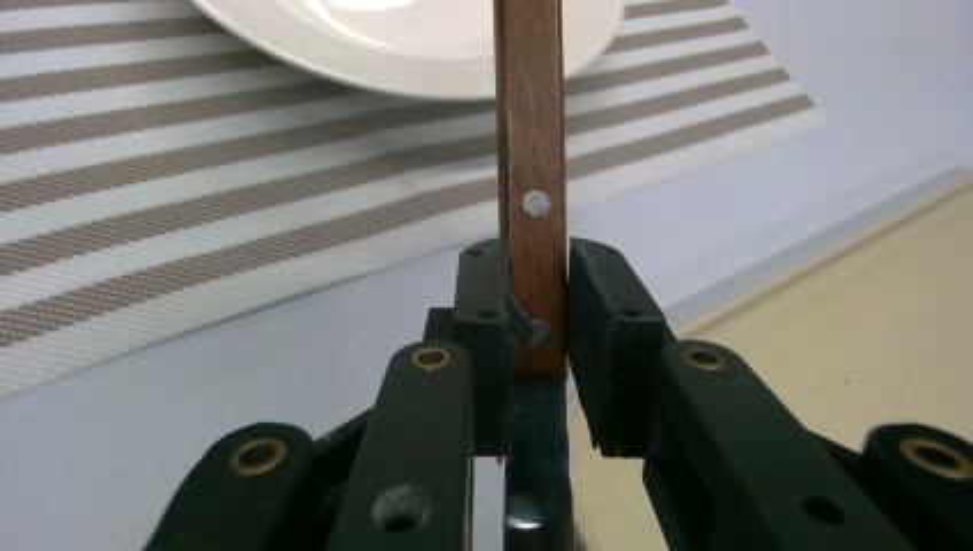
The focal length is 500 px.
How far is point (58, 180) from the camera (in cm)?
16.7
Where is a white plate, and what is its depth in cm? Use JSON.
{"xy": [352, 51], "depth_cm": 18.8}
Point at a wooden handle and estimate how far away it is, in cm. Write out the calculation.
Position in the image: (531, 134)
Edge pixels: (501, 188), (563, 187)
Span in the image = sqrt((563 - 501)**2 + (188 - 187)**2) = 62 px
Physical span ~ 1.3 cm
Distance = focal length * physical span / span in the image = 500 * 1.3 / 62 = 10.5 cm
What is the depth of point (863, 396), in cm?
20.9
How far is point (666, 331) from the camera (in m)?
0.079
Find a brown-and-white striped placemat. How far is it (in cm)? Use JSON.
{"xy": [221, 182], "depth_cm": 18.1}
